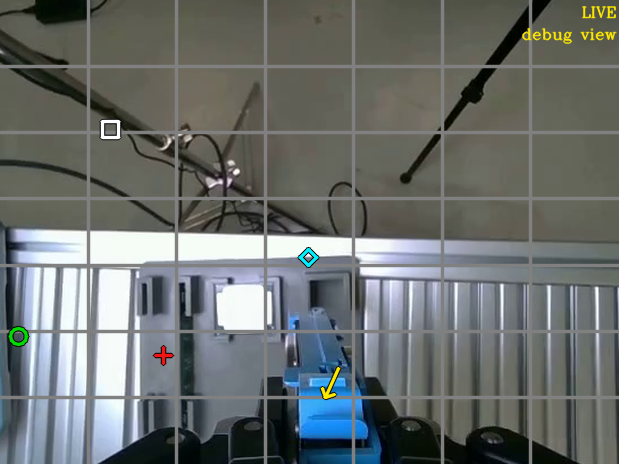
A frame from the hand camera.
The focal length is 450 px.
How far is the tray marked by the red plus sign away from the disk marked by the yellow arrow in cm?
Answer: 35.0 centimeters
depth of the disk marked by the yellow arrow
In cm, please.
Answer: 10.3 centimeters
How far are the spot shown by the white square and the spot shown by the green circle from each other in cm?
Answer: 102.8 centimeters
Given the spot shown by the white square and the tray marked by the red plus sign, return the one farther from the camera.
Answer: the spot shown by the white square
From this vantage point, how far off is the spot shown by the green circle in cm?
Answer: 43.0 centimeters
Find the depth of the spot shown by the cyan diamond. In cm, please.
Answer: 41.2 centimeters
